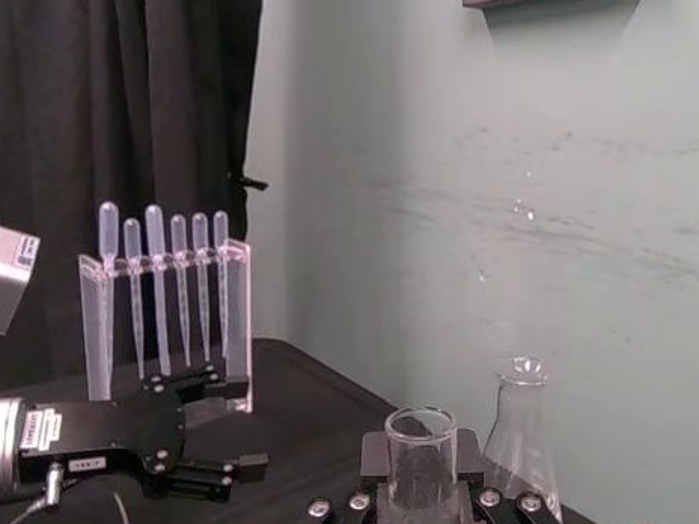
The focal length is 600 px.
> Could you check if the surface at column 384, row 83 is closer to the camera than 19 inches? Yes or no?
no
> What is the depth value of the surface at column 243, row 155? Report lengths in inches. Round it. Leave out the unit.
48
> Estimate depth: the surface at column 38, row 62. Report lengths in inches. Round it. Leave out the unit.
41
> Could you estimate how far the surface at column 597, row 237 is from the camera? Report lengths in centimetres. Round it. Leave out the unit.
74
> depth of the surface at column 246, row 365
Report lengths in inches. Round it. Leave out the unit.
26
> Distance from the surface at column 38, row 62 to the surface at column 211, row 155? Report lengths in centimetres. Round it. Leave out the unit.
38
